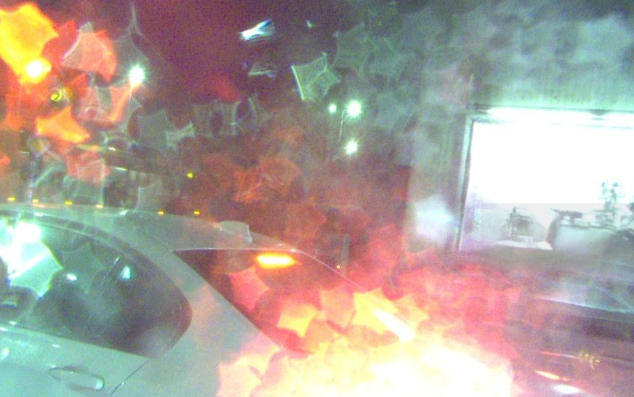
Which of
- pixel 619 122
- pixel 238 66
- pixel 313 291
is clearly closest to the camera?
pixel 313 291

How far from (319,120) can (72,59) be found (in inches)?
1297

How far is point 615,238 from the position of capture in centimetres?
1018

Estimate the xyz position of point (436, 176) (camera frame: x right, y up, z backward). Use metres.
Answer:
(1.91, 0.34, -11.38)

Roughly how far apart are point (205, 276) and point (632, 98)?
9.29 meters

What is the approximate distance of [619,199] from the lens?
10.2 m

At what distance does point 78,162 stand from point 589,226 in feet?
76.9

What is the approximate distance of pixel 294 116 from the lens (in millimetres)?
38361

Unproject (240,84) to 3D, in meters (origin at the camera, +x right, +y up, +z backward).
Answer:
(-3.42, 4.81, -30.12)

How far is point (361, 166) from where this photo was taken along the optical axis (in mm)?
17836

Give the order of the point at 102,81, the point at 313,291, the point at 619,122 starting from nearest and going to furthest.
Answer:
the point at 313,291, the point at 619,122, the point at 102,81

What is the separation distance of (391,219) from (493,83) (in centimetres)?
433

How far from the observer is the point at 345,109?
3929cm

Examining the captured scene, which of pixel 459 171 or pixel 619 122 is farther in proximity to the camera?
pixel 459 171

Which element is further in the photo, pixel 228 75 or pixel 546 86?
pixel 228 75

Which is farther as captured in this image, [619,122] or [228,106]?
[228,106]

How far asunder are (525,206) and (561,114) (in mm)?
1447

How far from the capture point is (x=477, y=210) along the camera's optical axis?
11.0 meters

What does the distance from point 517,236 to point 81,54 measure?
56147 mm

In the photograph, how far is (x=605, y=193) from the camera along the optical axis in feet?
33.6

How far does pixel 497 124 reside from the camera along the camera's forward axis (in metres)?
10.9

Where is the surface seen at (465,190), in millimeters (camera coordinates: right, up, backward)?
(2303, 113, -11011)

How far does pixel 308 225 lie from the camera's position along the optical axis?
1030cm
